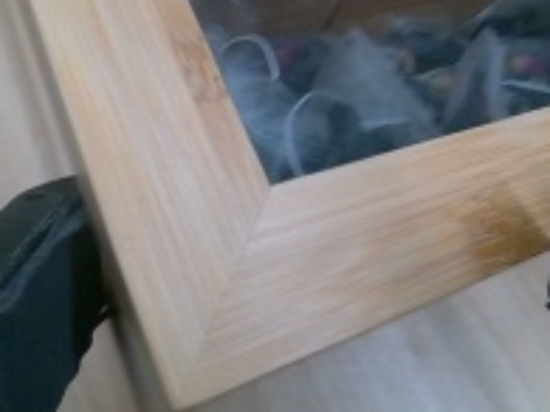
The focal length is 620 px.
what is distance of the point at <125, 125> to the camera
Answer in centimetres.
About 9 centimetres.
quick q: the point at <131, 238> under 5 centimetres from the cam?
no
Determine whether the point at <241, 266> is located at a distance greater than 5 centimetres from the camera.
yes
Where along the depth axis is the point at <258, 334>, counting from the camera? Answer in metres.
Roughly 0.10 metres from the viewpoint.
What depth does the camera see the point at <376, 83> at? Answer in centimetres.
About 14 centimetres from the camera.
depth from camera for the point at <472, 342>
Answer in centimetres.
I'd say 20 centimetres.
